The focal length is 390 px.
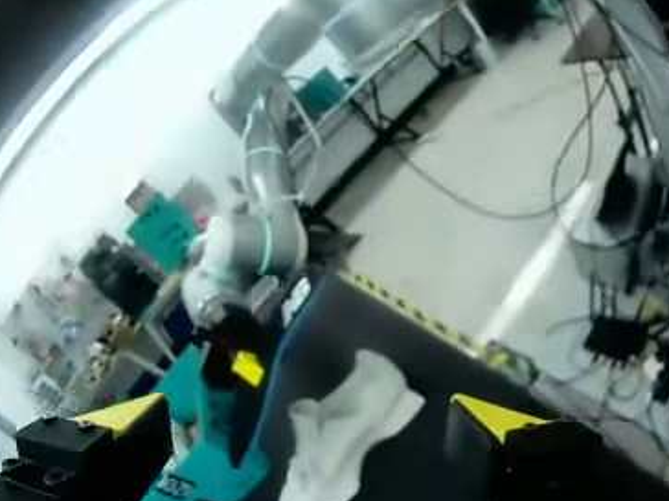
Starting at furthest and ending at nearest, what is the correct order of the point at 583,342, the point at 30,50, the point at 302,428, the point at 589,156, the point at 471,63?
the point at 471,63 > the point at 30,50 > the point at 589,156 > the point at 583,342 > the point at 302,428

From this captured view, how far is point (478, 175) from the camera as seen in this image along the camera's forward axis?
7.761 ft

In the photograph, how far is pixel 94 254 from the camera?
2.561 metres

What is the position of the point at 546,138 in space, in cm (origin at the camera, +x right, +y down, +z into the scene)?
(133.4, -69.9, 210.1)

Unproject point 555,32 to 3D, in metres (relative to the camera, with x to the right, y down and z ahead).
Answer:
(2.227, -2.158, 2.944)

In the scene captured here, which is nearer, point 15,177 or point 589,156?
point 589,156

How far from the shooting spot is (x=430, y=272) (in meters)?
2.063

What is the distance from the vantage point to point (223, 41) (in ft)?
9.897

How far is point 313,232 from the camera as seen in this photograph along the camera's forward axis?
3500 millimetres

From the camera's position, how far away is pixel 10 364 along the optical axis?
8.796 feet

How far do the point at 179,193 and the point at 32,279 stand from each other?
163.0 centimetres

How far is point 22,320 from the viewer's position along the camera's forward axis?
271.4 centimetres

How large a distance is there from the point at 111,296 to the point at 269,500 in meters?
2.516

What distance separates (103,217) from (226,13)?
7.049ft

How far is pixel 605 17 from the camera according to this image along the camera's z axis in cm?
51.2

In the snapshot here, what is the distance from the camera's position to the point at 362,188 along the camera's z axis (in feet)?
11.382

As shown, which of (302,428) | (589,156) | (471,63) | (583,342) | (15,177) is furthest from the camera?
(471,63)

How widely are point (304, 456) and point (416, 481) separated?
16.0 cm

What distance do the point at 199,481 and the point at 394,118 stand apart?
3727 millimetres

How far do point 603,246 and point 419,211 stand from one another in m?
1.664

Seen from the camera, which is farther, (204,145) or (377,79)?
(377,79)

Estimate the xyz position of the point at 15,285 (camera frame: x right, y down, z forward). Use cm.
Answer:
(-290.7, 31.2, 266.2)

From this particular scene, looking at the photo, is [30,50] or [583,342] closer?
[583,342]
